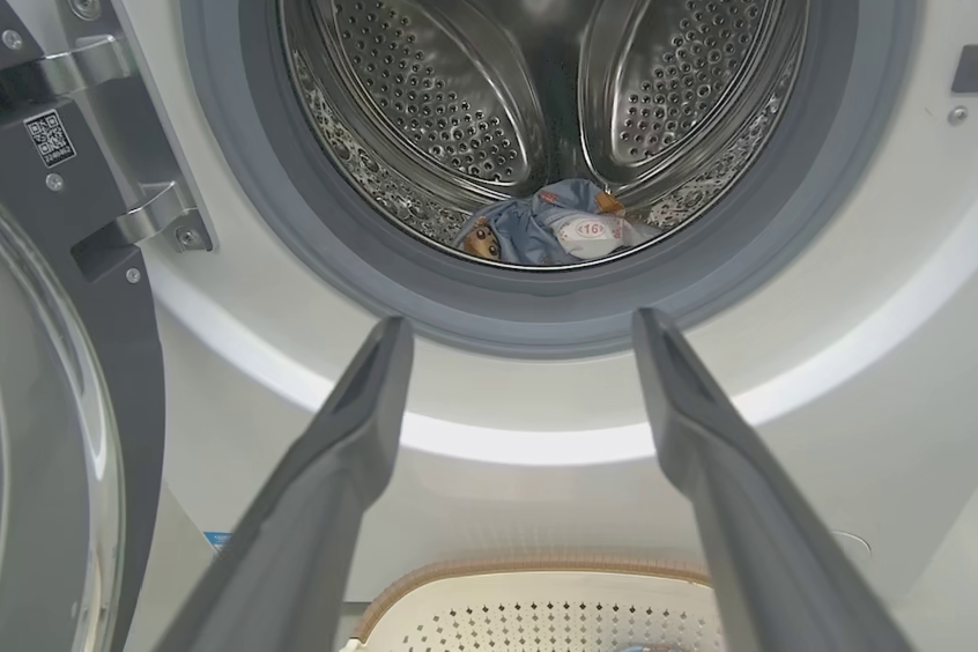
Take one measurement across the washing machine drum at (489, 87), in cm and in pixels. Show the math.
Real size: about 32.8 cm
Edges: (198, 87), (894, 87)
Size in the image = 894 - 198 = 696 px
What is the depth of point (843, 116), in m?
0.275
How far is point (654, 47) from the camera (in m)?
0.583
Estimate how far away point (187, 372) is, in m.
0.338
